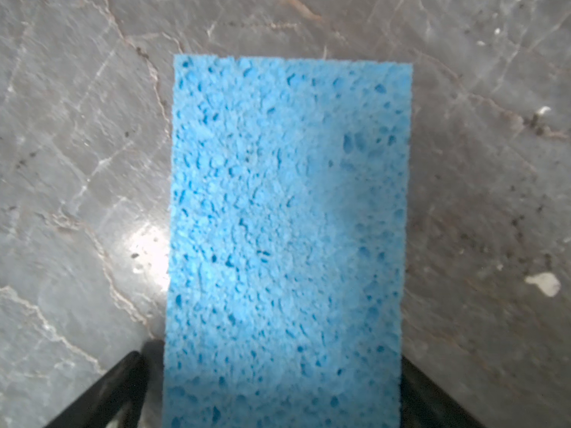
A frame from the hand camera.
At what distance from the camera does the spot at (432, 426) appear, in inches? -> 2.8in
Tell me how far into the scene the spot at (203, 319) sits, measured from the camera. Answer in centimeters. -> 7.7cm
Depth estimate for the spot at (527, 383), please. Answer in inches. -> 4.2in
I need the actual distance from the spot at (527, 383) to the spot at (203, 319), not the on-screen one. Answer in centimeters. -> 12.6cm
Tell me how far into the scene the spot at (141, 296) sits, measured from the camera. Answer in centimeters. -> 9.3cm
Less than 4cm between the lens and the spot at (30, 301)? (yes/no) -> no
